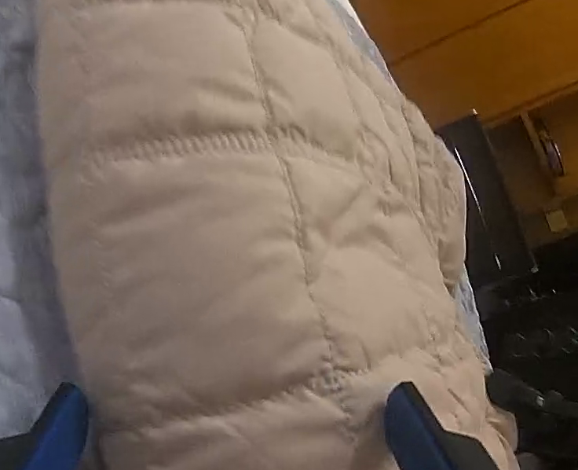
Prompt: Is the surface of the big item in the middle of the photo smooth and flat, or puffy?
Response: Puffy, with stitched seams

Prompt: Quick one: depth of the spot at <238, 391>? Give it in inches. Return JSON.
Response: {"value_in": 4.7}

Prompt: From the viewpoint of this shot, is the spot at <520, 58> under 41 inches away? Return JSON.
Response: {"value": false}

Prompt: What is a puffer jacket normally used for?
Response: It is worn to keep a person warm in cold weather.

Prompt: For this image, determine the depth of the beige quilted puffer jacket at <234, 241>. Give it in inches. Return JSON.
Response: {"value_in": 5.1}

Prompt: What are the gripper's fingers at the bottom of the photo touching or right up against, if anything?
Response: They are at or right up against the beige quilted fabric, though it isn't clear that they are gripping it.

